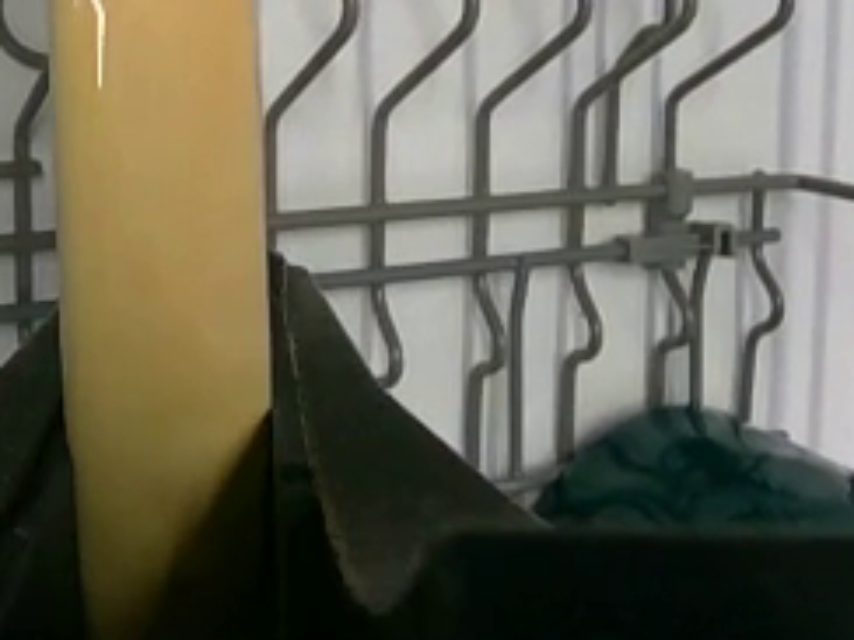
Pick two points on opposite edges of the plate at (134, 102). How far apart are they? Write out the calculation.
Physical size ≈ 1.4 cm
Edges: (59, 106), (258, 98)
Size in pixels = √((258 - 59)² + (106 - 98)²) = 199 px
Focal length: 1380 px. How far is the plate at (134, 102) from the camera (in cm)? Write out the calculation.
Depth = focal length · physical size / size in pixels = 1380 · 1.4 / 199 = 9.7 cm
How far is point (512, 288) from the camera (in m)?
0.35
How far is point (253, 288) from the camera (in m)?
0.10
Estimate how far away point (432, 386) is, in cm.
34.4
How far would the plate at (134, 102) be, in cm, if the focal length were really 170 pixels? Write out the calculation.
Depth = focal length · physical size / size in pixels = 170 · 1.4 / 199 = 1.2 cm
